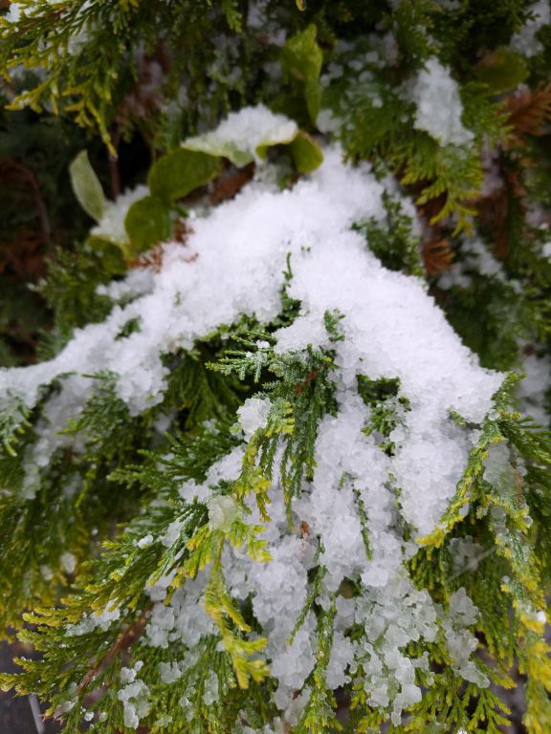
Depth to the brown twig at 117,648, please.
Maybe 0.243 m.
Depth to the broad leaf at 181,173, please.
Maybe 0.307 m.
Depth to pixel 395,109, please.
Maybe 0.298 m.
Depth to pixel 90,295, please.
Maybe 0.327 m.
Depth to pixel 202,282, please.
Maybe 0.288 m.
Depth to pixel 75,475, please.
Maybe 0.289 m.
